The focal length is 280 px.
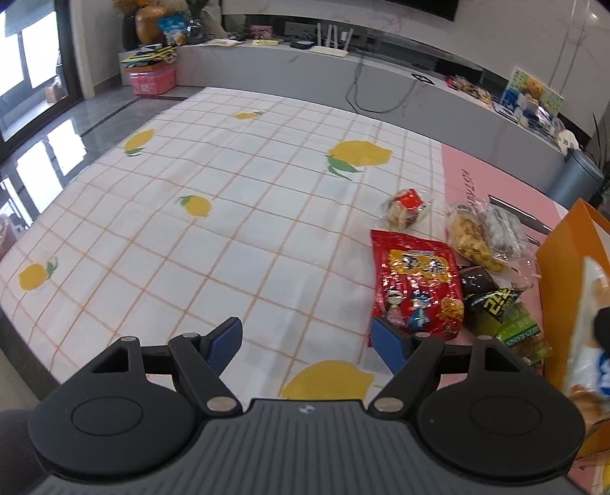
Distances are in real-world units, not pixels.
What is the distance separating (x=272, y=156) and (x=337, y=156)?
9.0cm

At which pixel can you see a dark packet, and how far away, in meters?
(496,301), 0.202 meters

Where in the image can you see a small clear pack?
(406,208)

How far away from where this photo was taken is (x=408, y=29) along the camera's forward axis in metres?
1.10

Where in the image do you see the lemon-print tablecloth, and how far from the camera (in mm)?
[229, 229], 278 mm

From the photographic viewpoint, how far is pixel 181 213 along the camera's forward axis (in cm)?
28.5

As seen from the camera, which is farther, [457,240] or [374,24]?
[374,24]

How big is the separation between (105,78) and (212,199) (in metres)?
2.36

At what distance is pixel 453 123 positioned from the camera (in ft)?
3.97

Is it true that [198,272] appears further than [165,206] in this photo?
No

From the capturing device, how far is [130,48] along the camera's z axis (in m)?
1.33

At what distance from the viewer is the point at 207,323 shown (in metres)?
0.21

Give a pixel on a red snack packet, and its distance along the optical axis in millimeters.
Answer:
(418, 282), 222 millimeters

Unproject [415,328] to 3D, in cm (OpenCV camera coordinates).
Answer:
(8.6, 5.7, 20.4)

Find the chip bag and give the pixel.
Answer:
[591,305]

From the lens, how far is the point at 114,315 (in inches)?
8.07

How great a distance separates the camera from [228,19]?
4.309 ft

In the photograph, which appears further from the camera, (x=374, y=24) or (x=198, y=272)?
(x=374, y=24)

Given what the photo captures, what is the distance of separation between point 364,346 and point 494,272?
0.17 metres

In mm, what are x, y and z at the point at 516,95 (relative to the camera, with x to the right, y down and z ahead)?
(1191, -909, 1075)

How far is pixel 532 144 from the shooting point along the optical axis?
42.01 inches

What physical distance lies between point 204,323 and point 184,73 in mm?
1863

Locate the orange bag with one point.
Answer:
(561, 274)
